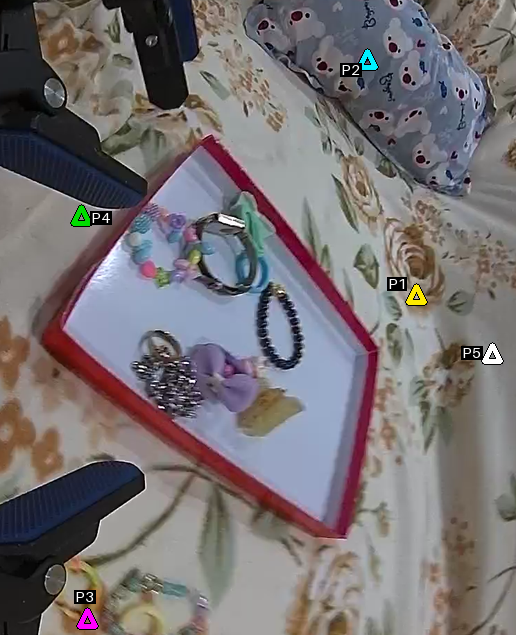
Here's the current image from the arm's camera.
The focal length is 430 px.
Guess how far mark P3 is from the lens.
16 centimeters
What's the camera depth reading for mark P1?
64 centimeters
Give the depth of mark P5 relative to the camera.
57 centimeters
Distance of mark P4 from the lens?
24 centimeters
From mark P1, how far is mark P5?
15 centimeters
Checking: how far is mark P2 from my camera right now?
62 centimeters
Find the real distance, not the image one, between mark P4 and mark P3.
23 centimeters
